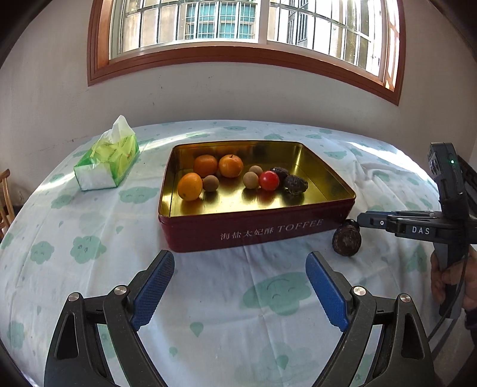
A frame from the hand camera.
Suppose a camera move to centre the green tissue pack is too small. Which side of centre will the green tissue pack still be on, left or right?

left

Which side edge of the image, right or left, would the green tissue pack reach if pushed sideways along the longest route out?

right

